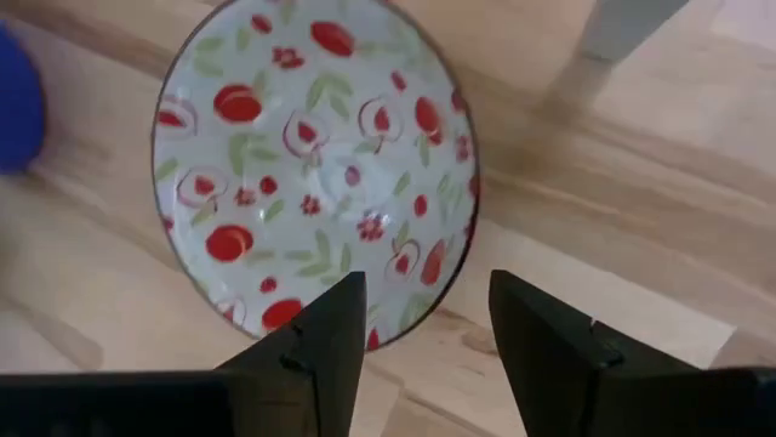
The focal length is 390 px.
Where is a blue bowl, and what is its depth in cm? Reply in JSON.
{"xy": [22, 123], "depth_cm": 22.6}
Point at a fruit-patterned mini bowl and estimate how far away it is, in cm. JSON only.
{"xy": [317, 182], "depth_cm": 17.6}
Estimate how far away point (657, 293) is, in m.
0.149
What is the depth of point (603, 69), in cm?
14.2
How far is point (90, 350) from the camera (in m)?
0.270
